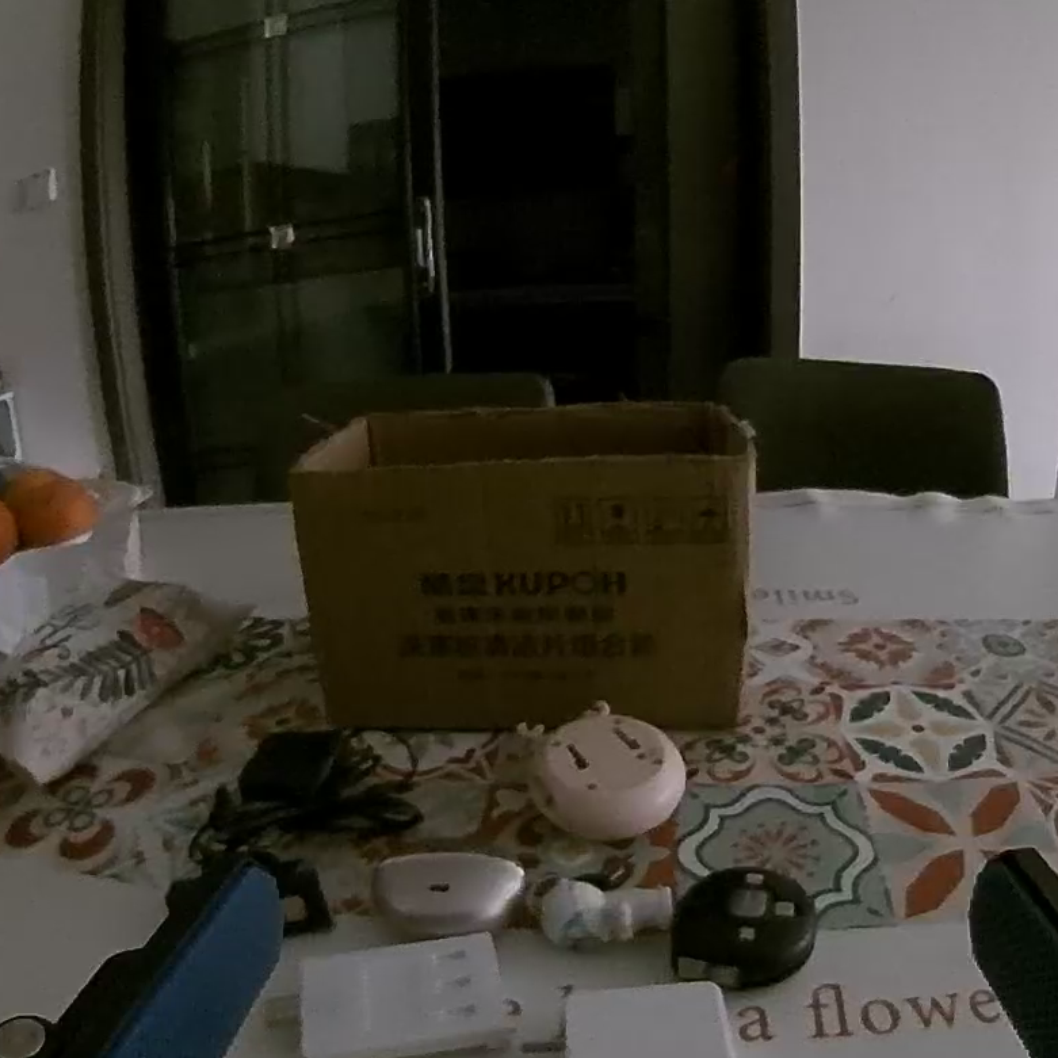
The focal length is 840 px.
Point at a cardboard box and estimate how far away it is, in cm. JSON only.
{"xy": [492, 562], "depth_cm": 40.1}
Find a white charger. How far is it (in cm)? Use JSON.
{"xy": [644, 1051], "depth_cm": 24.1}
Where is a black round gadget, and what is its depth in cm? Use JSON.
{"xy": [741, 929], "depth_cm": 28.5}
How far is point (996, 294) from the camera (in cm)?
147.5
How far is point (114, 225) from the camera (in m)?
1.488
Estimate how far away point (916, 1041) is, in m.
0.259
